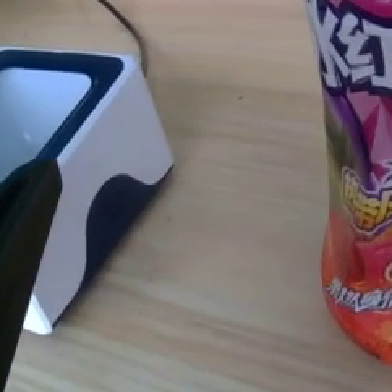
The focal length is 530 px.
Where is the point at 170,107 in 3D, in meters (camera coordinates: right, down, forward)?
(-0.014, -0.052, 0.315)

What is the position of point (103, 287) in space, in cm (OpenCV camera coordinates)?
(-3.9, 3.9, 22.6)

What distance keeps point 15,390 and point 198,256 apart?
0.283ft

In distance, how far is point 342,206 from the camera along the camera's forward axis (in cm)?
13.3

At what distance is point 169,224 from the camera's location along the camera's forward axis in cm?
24.4

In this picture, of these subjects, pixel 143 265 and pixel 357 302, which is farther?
pixel 143 265

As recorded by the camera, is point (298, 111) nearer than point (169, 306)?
No

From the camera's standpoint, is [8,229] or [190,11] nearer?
[8,229]

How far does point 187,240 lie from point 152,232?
18mm

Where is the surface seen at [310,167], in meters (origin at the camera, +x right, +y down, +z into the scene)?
(0.054, -0.013, 0.246)

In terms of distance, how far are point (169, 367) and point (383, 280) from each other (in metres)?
0.087

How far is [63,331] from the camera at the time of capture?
0.704 ft

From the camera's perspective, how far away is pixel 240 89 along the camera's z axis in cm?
30.8

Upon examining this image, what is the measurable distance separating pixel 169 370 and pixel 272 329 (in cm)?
4.0

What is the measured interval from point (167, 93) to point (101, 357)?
0.176 metres

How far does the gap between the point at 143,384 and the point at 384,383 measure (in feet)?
0.272

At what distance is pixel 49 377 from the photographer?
0.659ft

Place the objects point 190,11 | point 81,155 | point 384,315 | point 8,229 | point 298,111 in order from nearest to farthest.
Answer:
1. point 8,229
2. point 384,315
3. point 81,155
4. point 298,111
5. point 190,11

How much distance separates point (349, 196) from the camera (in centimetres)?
12.7

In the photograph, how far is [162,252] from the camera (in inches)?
9.16

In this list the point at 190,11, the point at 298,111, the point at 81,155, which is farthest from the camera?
the point at 190,11

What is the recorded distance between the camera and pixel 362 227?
0.130m

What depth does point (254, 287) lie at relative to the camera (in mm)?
206
